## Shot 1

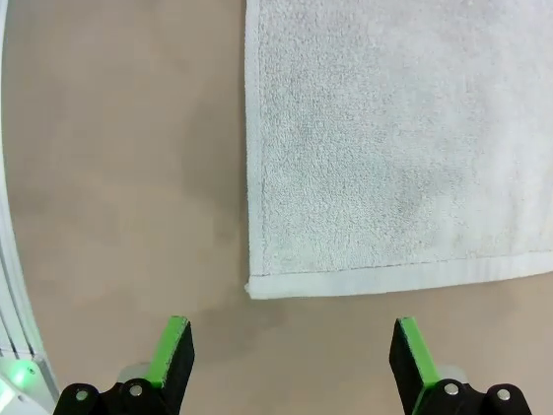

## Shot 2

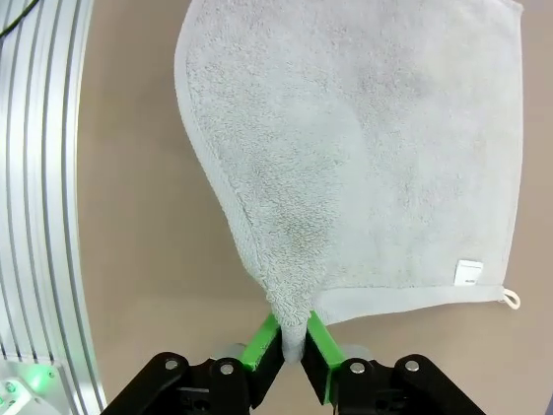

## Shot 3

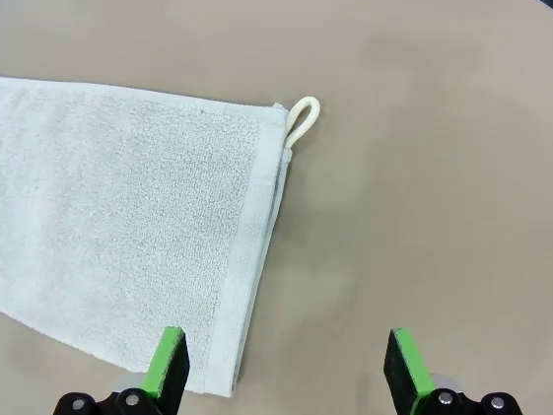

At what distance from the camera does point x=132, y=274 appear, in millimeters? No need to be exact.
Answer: Approx. 221 millimeters.
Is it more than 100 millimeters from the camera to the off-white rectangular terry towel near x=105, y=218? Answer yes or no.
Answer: Yes.
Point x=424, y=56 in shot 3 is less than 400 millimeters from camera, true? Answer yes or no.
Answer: Yes.
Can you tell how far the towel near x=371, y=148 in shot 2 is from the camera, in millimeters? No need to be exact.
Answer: Approx. 275 millimeters.
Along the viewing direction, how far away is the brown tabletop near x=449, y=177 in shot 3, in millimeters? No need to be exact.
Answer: Approx. 207 millimeters.
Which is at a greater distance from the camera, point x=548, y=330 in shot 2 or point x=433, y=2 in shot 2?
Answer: Point x=548, y=330 in shot 2.
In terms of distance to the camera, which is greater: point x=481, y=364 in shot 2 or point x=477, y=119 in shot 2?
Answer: Point x=481, y=364 in shot 2.
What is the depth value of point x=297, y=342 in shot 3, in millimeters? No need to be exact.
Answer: Approx. 218 millimeters.
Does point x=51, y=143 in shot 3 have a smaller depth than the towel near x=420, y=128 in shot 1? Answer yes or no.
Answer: No.
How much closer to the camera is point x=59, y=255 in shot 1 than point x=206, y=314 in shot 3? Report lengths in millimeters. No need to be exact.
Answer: 43 millimeters.
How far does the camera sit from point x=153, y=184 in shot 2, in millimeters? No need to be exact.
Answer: Approx. 266 millimeters.
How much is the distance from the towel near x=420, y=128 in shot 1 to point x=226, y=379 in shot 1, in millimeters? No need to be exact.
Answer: Approx. 185 millimeters.
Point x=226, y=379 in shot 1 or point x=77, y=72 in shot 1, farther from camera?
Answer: Point x=226, y=379 in shot 1.
